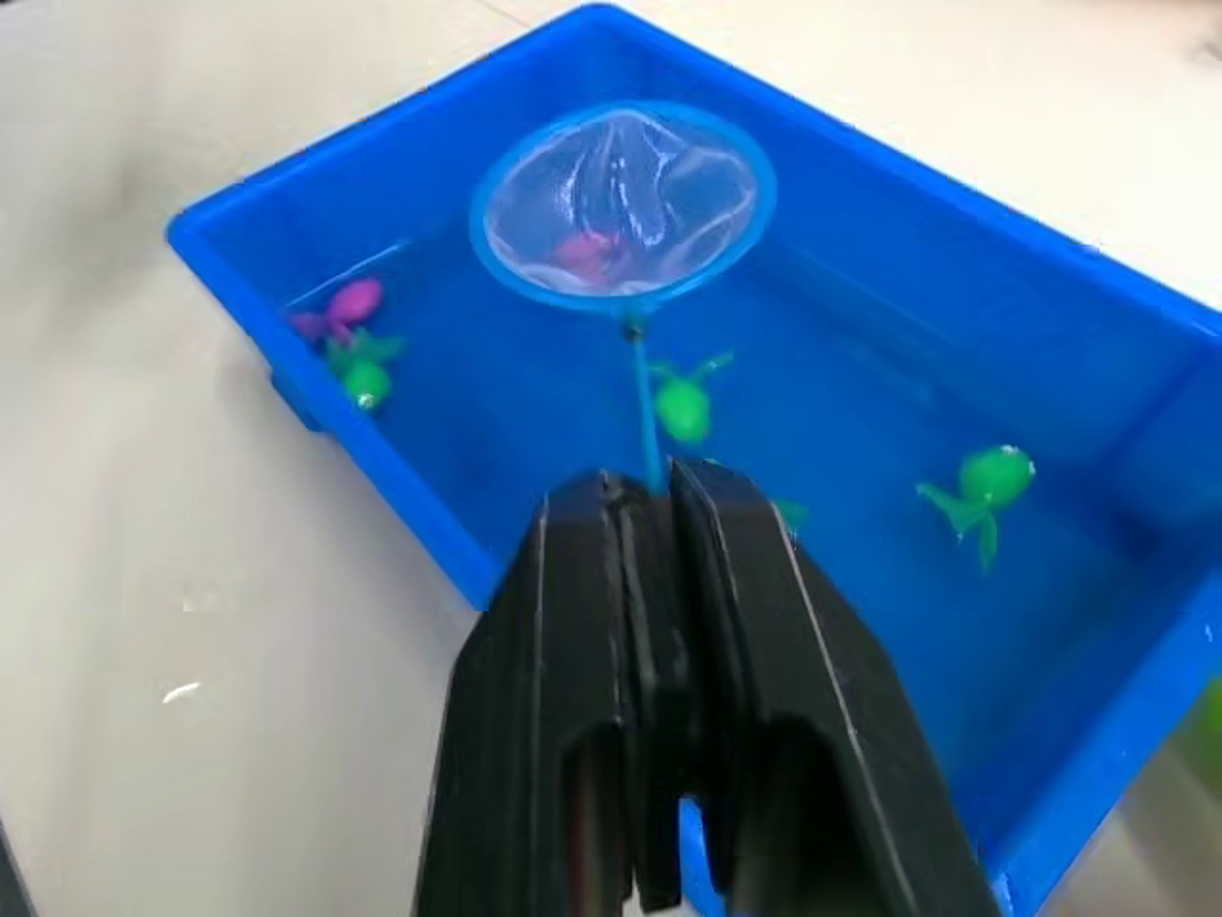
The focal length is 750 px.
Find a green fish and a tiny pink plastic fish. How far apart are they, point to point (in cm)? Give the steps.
Green fish: pixel (995, 476), depth ≈ 22.1 cm
Tiny pink plastic fish: pixel (354, 300), depth ≈ 29.1 cm
Offset across the image ≈ 22.4 cm
Depth offset = 29.1 − 22.1 = 7.0 cm
Total distance = √(offset across the image² + depth offset²) = √(22.4² + 7.0²) = 23.5 cm
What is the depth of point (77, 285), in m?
0.36
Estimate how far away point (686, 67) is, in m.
0.27
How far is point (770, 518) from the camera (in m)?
0.07
